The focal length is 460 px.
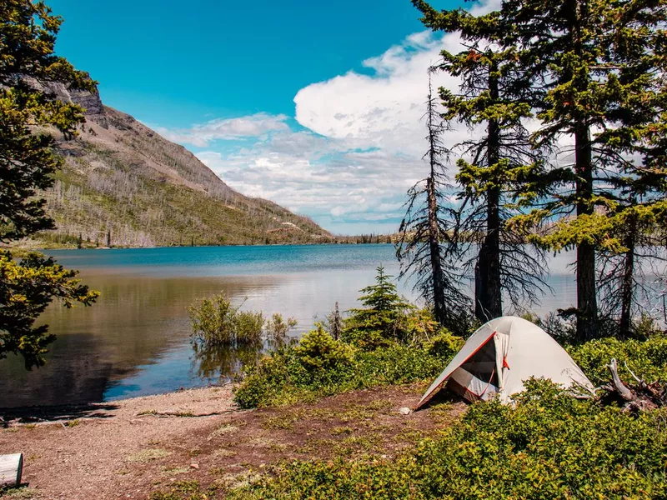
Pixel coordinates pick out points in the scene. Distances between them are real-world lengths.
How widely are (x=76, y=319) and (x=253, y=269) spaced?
129 feet

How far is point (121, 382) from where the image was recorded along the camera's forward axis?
16.1 meters

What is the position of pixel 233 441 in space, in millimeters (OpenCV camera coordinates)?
(-1743, 3347, 8000)

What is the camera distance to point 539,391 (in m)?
7.85

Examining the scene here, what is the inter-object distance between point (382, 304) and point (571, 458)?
992 cm

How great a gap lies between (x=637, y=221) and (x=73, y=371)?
18602 mm

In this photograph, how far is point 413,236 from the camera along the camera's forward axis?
16.8 meters

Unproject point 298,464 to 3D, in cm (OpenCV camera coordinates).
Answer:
(-47, 282, 601)

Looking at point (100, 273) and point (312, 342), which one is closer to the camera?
point (312, 342)

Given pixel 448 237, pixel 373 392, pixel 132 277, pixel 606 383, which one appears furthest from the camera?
pixel 132 277

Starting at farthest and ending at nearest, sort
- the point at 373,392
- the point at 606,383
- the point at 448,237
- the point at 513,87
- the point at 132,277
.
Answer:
1. the point at 132,277
2. the point at 448,237
3. the point at 513,87
4. the point at 373,392
5. the point at 606,383

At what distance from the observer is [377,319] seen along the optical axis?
1473cm

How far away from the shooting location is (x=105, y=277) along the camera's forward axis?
54969mm

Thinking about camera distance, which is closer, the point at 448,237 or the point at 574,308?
the point at 574,308

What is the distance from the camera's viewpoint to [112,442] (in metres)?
8.40

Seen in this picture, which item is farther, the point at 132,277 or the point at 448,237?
the point at 132,277

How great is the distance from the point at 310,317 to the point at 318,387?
15.7m

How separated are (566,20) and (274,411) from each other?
38.9ft

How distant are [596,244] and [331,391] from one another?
685cm

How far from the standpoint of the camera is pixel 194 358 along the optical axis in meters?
19.1

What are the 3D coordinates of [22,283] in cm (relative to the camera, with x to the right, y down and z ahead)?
(-610, 66, 895)

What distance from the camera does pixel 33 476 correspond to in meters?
6.77

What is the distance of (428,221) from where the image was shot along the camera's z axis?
53.2ft
